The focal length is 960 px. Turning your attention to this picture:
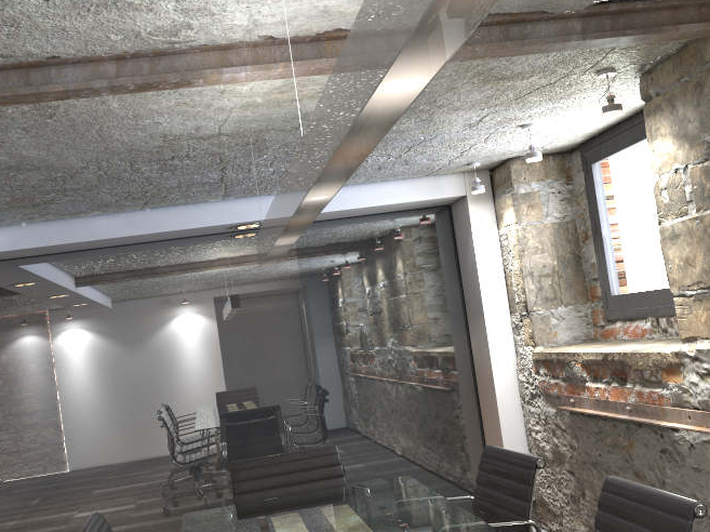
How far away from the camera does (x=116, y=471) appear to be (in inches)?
220

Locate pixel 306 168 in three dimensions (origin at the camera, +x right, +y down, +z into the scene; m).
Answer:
(-0.10, -0.20, 2.00)

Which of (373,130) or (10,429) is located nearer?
(373,130)

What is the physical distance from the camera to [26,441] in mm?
5524

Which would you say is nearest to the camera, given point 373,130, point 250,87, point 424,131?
point 373,130

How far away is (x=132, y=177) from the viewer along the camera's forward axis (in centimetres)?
437

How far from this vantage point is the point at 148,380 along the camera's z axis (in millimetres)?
5662

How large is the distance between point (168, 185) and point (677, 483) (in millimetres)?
2695

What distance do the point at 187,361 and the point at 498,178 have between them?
2127 millimetres

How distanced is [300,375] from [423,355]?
2.51 ft

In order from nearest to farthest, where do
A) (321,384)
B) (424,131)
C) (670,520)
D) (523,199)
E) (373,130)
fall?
(373,130), (670,520), (424,131), (523,199), (321,384)

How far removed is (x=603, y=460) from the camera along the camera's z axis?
14.7ft

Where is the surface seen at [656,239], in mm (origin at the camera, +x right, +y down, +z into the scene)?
(1438, -125, 4571)

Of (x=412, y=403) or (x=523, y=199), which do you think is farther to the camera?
(x=412, y=403)

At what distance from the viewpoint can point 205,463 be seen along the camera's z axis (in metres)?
5.67

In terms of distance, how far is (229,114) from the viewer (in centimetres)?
345

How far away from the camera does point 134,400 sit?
18.5ft

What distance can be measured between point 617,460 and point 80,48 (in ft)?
9.85

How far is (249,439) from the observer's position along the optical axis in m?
5.72

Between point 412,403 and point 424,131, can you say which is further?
point 412,403

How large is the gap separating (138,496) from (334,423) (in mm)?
1229

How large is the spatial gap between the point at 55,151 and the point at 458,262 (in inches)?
117

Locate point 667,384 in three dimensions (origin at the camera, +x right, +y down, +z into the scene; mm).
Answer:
(1233, 467, 3764)
